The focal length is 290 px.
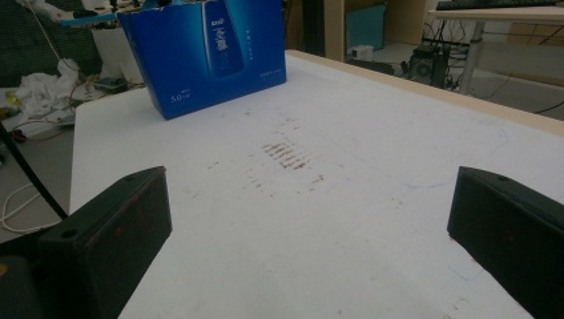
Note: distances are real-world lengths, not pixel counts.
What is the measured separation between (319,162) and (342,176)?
1.44 inches

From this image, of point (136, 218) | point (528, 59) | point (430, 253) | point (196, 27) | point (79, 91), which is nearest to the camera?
point (136, 218)

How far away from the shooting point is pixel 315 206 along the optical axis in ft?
0.94

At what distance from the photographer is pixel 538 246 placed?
0.06 m

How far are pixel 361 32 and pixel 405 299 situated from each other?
2.94m

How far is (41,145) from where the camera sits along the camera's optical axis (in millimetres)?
2502

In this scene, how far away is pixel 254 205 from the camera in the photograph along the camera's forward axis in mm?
300

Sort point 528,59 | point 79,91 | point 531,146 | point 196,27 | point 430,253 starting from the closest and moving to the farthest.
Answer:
1. point 430,253
2. point 531,146
3. point 196,27
4. point 528,59
5. point 79,91

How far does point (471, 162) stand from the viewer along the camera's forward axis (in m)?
0.31

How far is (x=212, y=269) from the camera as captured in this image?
0.792ft

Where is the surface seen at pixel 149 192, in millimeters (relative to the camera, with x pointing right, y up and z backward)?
(-36, -9, -79)

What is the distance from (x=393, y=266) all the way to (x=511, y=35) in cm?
187.3

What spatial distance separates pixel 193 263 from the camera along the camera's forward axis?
0.25 metres

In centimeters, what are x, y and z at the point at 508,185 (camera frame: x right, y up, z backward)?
(5.9, -0.7, -7.5)

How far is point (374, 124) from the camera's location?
1.319 ft

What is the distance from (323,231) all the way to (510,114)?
1.039 feet

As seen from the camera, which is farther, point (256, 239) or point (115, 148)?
point (115, 148)

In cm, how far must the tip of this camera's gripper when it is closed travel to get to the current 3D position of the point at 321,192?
19.5

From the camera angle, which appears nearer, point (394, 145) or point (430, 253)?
point (430, 253)

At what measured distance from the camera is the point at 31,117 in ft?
9.18

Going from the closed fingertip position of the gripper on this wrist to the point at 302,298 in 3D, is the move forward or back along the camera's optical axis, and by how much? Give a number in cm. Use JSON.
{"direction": "forward", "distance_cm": 9.8}

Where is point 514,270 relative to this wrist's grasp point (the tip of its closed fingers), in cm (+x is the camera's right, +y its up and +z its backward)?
(4.7, -2.0, 4.3)

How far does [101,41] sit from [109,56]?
0.13 metres

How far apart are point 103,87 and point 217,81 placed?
273.1 centimetres

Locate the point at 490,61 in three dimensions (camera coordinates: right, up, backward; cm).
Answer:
(117.2, 54.9, -161.4)

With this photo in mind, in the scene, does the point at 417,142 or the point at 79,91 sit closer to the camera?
the point at 417,142

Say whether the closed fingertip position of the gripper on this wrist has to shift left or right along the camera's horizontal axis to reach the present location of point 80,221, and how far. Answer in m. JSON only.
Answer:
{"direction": "left", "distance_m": 0.051}
